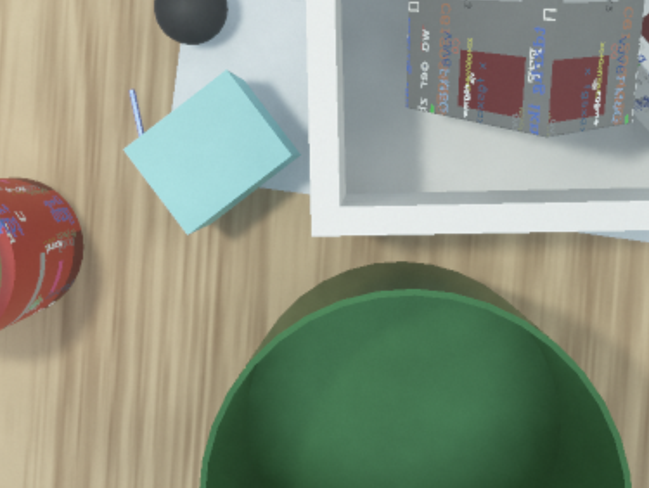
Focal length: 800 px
Along the viewing direction, how far away is the point at 314,443?
A. 50 centimetres
B. 31 centimetres
-> A.
the depth at the point at 433,56?
A. 74 centimetres
B. 20 centimetres
C. 11 centimetres
D. 39 centimetres
-> D.
Report the depth value at the point at 393,310.
A. 22 centimetres
B. 49 centimetres
C. 106 centimetres
D. 232 centimetres
-> B.
distance from camera to the point at 456,51?
A. 152 centimetres
B. 19 centimetres
C. 76 centimetres
D. 37 centimetres
-> D.
How far is the point at 397,54 from where the picture was taken?
A. 13 centimetres
B. 89 centimetres
C. 25 centimetres
D. 47 centimetres
-> D.
